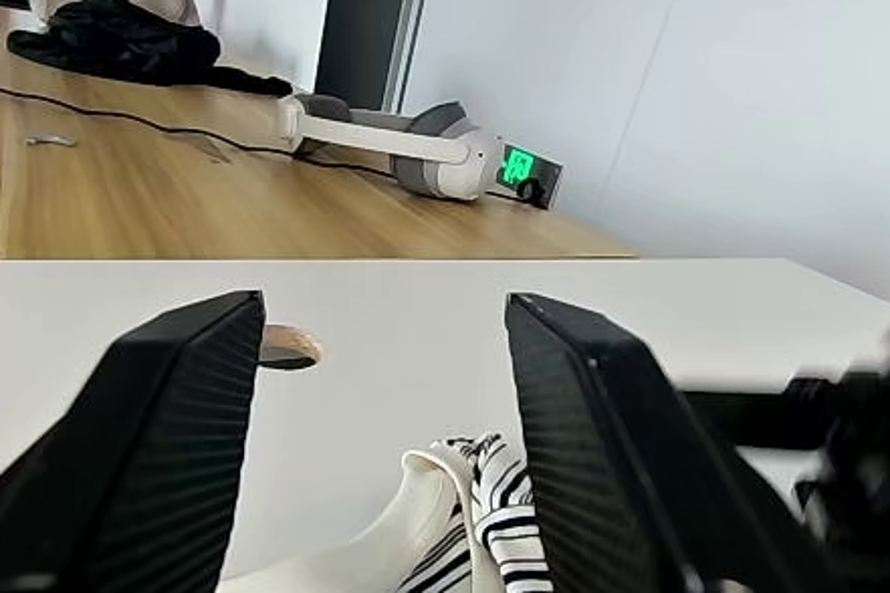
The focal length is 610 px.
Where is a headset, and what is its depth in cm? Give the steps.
Location: (445, 156)
Edge pixels: (280, 132), (503, 156)
Span in pixels = √((503 − 280)² + (156 − 132)²) = 224 px
Actual span ≈ 28.8 cm
Depth = focal length × actual span ÷ span in pixels = 610 × 28.8 ÷ 224 = 78.4 cm
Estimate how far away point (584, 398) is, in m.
0.067
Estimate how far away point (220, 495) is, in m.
0.082
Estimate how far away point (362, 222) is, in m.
0.625
